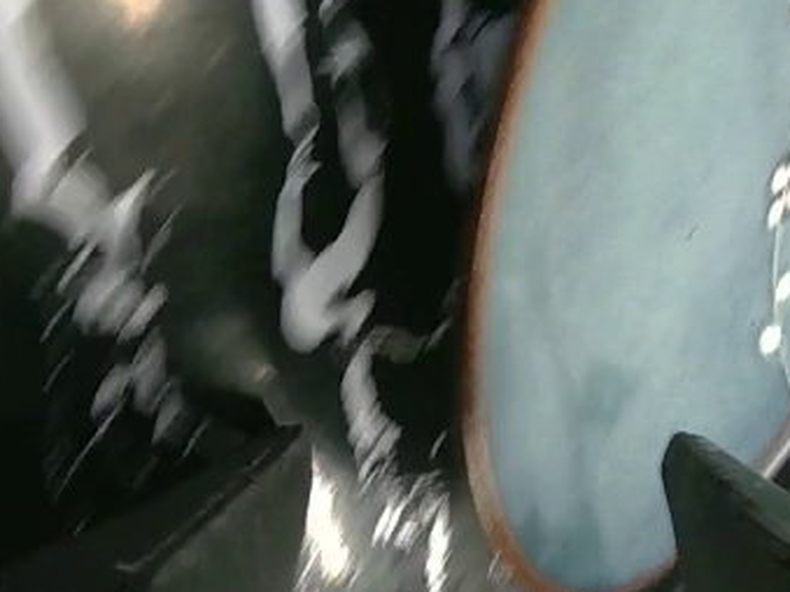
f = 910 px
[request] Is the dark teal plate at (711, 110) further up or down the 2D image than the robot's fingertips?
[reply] Up
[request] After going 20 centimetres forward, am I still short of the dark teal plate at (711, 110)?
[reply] No
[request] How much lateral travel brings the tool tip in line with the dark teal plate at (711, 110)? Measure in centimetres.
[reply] right by 5
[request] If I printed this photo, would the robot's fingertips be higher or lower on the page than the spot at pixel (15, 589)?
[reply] Higher
